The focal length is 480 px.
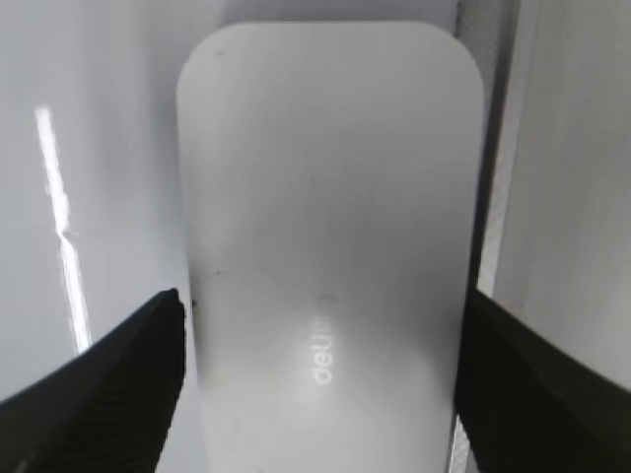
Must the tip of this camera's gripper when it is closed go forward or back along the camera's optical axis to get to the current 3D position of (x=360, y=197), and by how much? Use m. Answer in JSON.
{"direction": "back", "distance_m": 0.022}

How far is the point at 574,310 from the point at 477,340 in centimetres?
6.6

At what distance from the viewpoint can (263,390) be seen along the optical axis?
11.5cm

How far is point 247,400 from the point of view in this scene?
116mm

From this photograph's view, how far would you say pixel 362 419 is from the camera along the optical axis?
116mm

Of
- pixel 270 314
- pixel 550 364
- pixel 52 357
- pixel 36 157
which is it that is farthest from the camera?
pixel 52 357

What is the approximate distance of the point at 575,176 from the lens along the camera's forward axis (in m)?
0.13

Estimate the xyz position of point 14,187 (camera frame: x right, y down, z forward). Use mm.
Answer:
(-90, -9, 145)

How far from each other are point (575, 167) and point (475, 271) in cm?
3.9

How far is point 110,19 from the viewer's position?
0.13m

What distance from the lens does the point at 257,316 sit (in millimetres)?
109

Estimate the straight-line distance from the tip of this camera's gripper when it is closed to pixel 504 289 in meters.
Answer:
0.06

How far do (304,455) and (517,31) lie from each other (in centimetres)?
11.9

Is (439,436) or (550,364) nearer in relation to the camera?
(550,364)

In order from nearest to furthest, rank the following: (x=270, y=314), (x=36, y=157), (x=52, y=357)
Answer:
1. (x=270, y=314)
2. (x=36, y=157)
3. (x=52, y=357)

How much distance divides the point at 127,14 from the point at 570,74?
0.376 feet

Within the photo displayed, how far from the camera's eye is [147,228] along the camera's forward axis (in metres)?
0.15

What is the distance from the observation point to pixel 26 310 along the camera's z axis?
16.0 centimetres

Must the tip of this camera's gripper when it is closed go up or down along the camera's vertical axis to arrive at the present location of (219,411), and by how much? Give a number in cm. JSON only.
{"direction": "down", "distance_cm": 2.2}

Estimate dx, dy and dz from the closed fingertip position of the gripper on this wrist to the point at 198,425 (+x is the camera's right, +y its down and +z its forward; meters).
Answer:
(-0.040, 0.047, 0.049)

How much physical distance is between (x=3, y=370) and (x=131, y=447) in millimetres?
110

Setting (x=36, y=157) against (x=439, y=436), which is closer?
(x=439, y=436)

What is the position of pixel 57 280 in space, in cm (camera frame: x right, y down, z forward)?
(-8.2, 2.0, 15.5)

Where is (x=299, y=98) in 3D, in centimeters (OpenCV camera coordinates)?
(-0.4, -2.4, 9.5)

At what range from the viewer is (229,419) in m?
0.12
